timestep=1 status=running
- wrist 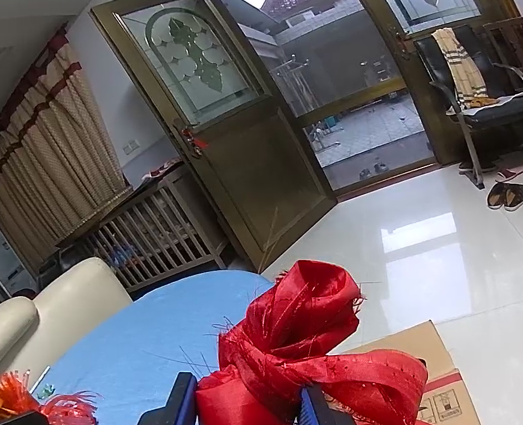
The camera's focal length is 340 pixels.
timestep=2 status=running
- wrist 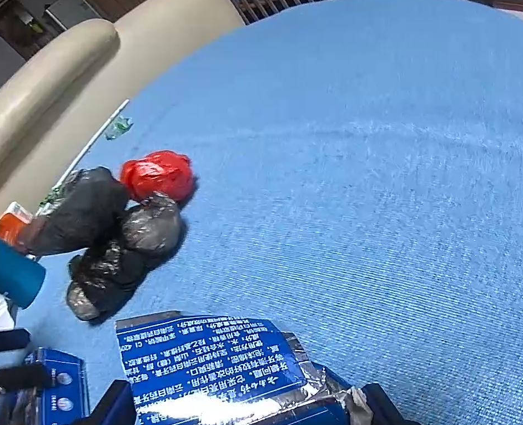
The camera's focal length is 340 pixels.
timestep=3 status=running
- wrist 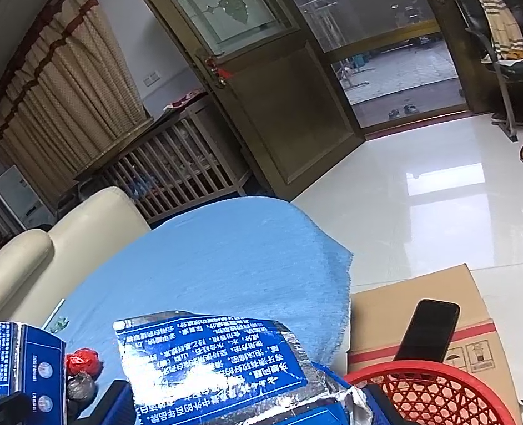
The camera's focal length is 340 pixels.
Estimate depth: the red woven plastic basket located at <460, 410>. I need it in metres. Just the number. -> 0.25
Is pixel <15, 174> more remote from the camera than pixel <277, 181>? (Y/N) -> Y.
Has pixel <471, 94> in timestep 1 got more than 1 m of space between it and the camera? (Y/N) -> Y.
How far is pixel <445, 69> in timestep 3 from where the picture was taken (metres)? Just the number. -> 2.33
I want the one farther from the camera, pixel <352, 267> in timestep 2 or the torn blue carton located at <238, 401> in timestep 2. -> pixel <352, 267> in timestep 2
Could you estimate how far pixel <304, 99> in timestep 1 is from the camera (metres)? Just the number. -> 2.66
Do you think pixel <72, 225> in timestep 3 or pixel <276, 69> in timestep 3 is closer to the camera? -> pixel <72, 225> in timestep 3
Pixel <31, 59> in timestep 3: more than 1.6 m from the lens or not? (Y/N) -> Y.
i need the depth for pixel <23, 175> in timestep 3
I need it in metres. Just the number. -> 3.90
